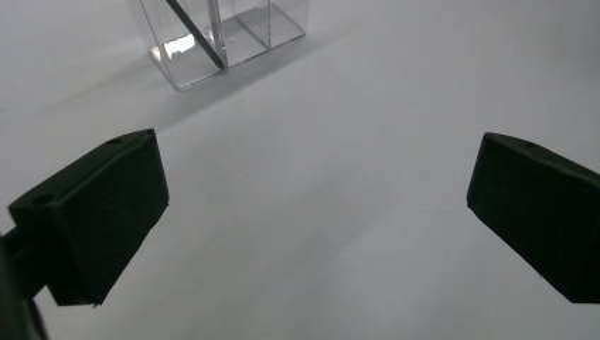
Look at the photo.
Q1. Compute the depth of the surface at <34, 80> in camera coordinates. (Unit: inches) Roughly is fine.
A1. The surface at <34, 80> sits about 9 in away.

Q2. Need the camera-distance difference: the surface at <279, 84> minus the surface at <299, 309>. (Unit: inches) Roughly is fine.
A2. 3 in, approximately.

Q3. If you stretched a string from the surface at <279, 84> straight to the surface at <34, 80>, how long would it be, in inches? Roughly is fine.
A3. It's about 7 in.

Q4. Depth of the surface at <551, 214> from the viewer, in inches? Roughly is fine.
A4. The camera is 3 in from the surface at <551, 214>.

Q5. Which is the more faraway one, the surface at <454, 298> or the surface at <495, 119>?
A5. The surface at <495, 119> is deeper.

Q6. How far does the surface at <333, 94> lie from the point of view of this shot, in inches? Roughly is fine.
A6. The camera is 10 in from the surface at <333, 94>.

